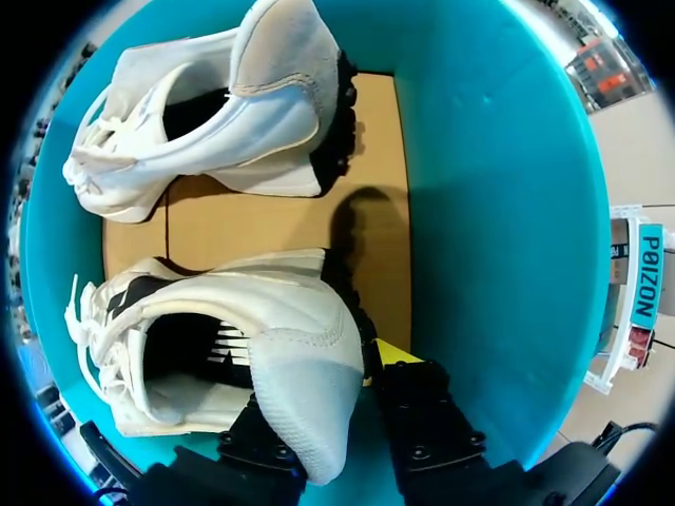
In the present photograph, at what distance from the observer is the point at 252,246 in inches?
6.01

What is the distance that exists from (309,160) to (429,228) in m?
0.081

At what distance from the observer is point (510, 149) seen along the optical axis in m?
0.050

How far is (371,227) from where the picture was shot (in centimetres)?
15.6

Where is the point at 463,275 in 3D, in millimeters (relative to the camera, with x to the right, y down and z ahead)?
(51, 8, 92)

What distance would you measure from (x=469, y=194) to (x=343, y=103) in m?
0.069

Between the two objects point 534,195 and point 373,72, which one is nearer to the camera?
point 534,195

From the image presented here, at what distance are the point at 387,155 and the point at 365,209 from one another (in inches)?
1.80

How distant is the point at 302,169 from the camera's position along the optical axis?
12.2 centimetres

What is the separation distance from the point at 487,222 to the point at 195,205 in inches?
7.79

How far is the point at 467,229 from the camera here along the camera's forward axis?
0.280ft

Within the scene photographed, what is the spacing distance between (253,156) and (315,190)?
5.9cm

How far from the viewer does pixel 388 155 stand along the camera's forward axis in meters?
0.152

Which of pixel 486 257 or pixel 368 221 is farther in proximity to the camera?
pixel 368 221

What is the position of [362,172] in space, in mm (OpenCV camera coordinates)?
(7, -63, 152)

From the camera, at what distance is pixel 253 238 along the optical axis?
0.499ft

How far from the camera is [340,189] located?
6.01 inches

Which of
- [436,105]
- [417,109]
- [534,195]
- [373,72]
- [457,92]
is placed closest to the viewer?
[534,195]

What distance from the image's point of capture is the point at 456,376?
9.4 cm

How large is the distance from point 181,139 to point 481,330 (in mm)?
145

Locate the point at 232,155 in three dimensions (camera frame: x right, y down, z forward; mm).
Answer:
(-51, -44, 78)

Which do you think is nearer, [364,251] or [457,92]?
[457,92]

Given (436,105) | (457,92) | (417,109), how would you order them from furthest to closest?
(417,109) > (436,105) > (457,92)
